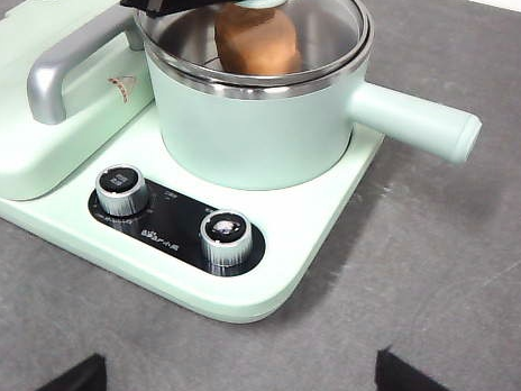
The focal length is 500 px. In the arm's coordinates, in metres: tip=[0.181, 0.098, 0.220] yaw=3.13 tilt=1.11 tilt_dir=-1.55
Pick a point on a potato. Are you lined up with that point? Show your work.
Potato: pixel (258, 37)
Where the gripper would land if it went straight down: below the image
Error right in the image ≈ 0.009 m
Error up in the image ≈ 0.275 m
Image right, in the arm's axes = (cos(yaw), sin(yaw)) = (cos(3.13), sin(3.13)) = (-1.000, 0.012)
Image up, in the arm's axes = (-sin(yaw), cos(yaw)) = (-0.012, -1.000)
Move = error right * image right + error up * image up = 0.009 * (-1.000, 0.012) + 0.275 * (-0.012, -1.000) = (-0.012, -0.275) m
Goal = tip + move = (0.181, 0.098) + (-0.012, -0.275) = (0.169, -0.177) m
Distance to move = sqrt((-0.012)^2 + (-0.275)^2) = 0.275 m
Lined up (within 0.02 m)? 0.275 >= 0.02, so no
